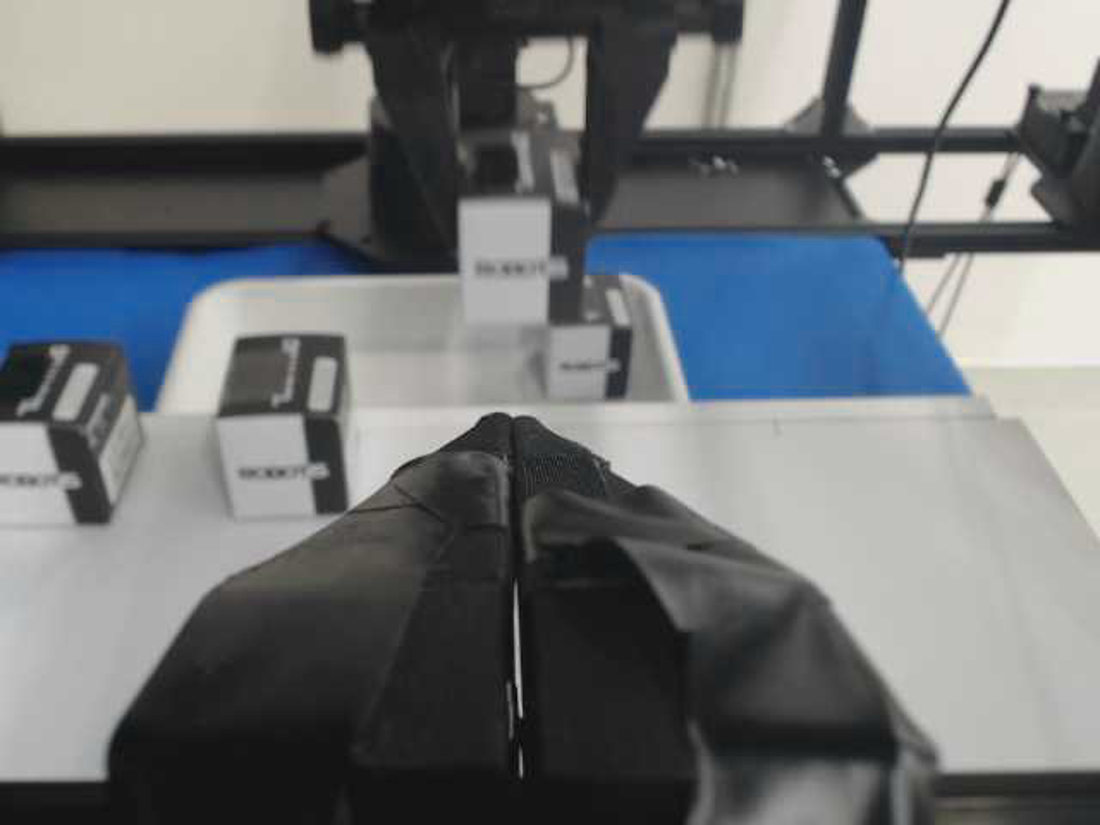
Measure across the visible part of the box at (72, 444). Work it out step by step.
Actual size ≈ 7.7 cm
Edge pixels: (72, 341), (72, 523)
Size in pixels = 523 - 341 = 182 px
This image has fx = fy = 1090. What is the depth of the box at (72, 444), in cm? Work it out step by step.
Depth = focal length × actual size / size in pixels = 1090 × 7.7 / 182 = 46.1 cm
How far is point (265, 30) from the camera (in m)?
1.491
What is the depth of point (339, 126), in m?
1.582
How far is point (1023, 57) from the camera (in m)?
1.673
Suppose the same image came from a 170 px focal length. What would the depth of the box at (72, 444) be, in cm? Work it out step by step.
Depth = focal length × actual size / size in pixels = 170 × 7.7 / 182 = 7.2 cm
